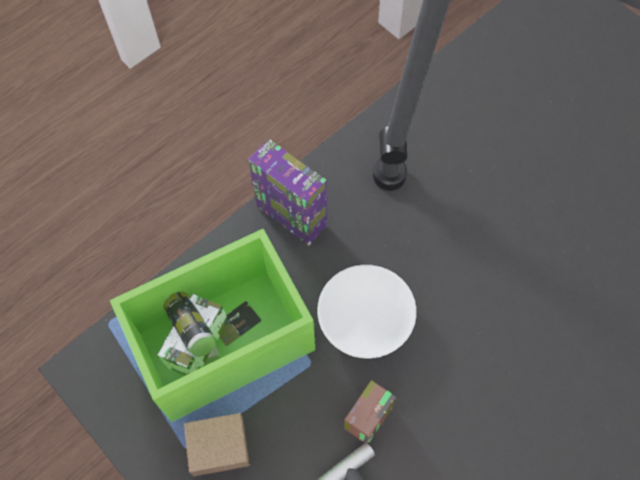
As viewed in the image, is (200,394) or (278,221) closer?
(200,394)

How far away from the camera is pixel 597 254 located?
163.3 centimetres

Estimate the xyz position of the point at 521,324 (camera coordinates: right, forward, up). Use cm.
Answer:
(39.3, 157.2, -16.5)

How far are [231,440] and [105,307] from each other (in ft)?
3.80

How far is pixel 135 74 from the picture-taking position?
9.326 feet

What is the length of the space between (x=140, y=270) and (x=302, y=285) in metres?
1.05

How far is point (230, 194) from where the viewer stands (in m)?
2.63

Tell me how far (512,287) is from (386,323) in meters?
0.27

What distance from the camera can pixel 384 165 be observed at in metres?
1.65

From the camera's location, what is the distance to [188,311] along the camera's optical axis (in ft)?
4.73

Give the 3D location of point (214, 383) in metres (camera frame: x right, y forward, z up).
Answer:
(-0.187, 1.430, -0.254)

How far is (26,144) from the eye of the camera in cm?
272.6

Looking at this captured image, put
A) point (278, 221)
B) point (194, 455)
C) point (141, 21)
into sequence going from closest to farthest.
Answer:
point (194, 455), point (278, 221), point (141, 21)

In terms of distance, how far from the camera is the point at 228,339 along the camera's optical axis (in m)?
1.56

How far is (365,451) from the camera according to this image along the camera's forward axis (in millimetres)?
1448

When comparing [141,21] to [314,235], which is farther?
[141,21]

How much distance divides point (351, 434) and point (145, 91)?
172.2 centimetres
